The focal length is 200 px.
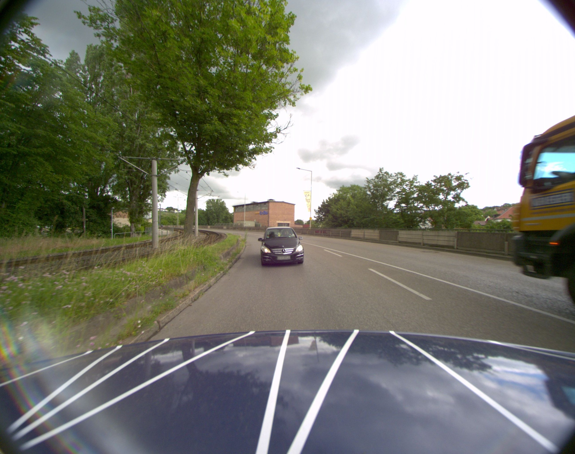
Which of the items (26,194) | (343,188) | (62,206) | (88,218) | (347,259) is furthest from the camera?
(343,188)

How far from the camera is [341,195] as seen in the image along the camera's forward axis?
4343 centimetres

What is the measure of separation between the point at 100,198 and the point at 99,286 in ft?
110

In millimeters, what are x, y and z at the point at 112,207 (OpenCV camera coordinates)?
(-27189, -3325, 31142)

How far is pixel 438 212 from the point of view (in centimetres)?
1834

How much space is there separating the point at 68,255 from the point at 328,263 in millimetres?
15342

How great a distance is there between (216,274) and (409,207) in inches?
859

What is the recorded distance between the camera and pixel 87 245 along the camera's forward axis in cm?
1550

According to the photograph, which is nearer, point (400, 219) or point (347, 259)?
point (347, 259)

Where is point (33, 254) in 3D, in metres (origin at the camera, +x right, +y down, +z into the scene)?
(-14.32, 1.42, 11.32)

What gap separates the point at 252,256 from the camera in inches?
468

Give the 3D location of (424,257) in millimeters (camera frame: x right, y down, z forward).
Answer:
(6449, 1343, 9612)

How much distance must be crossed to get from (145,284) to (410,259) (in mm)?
9981

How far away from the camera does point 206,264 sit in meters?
6.62

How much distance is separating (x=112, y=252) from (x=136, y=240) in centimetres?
940

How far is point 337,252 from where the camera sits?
12.2 meters

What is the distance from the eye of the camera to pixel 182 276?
17.4ft

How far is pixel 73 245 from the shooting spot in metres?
14.4

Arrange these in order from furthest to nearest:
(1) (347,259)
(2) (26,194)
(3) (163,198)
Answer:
(3) (163,198)
(2) (26,194)
(1) (347,259)

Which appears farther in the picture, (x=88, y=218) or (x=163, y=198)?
(x=163, y=198)

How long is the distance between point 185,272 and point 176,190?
26.0m

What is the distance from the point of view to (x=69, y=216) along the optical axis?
77.5 ft
